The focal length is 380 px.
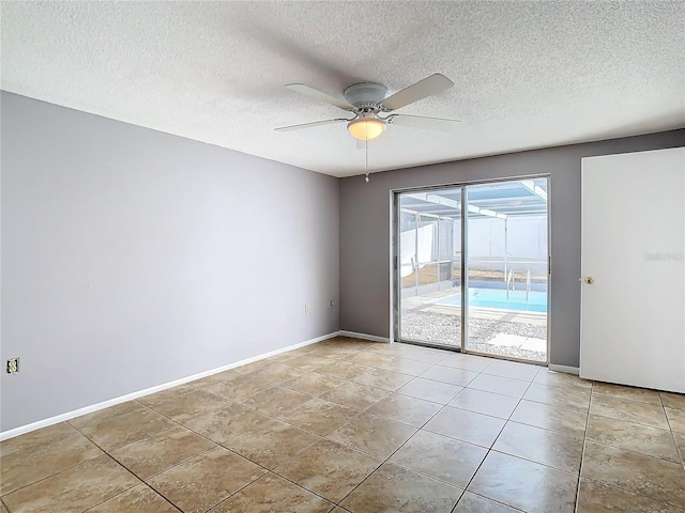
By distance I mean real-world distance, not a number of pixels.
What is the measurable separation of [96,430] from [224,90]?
8.41 feet

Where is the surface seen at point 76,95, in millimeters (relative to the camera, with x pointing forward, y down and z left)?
(2650, -1135, 1874)

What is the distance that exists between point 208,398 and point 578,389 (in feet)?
10.9

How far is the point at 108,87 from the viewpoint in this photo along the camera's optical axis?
2516 mm

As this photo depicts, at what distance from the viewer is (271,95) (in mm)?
2631

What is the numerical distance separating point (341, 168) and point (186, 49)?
3.06m

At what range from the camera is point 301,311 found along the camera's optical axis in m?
5.01

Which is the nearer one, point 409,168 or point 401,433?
point 401,433

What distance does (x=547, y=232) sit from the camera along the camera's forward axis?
13.5 ft

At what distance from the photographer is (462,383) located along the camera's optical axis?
11.8 feet

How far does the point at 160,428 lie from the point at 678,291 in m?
4.39

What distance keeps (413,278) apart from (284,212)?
6.56 feet

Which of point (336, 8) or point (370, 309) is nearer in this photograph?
point (336, 8)

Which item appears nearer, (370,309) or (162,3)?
(162,3)

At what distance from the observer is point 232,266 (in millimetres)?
4121

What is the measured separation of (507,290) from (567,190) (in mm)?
1307

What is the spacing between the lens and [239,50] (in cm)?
205

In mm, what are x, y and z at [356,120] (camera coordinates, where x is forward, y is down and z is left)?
(2520, -914, -97)

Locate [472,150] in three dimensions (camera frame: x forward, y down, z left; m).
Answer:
(4.12, -1.17, -1.43)

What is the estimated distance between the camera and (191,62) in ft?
7.16

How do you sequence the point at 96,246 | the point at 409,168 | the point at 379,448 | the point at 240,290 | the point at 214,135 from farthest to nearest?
the point at 409,168
the point at 240,290
the point at 214,135
the point at 96,246
the point at 379,448

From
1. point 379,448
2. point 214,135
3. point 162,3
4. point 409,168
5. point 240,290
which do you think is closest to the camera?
point 162,3

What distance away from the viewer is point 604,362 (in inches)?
141
